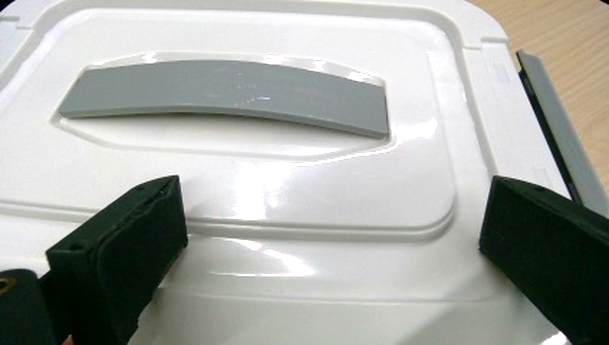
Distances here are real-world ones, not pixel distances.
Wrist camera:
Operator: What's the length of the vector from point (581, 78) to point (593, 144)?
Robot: 9.1 centimetres
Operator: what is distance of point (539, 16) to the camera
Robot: 37.8 centimetres
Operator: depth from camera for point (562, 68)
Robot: 33.0 centimetres
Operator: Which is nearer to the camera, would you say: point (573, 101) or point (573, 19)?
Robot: point (573, 101)
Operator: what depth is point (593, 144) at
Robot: 27.6 centimetres
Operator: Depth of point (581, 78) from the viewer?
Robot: 32.2 centimetres
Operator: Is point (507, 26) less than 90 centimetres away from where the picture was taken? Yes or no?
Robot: yes
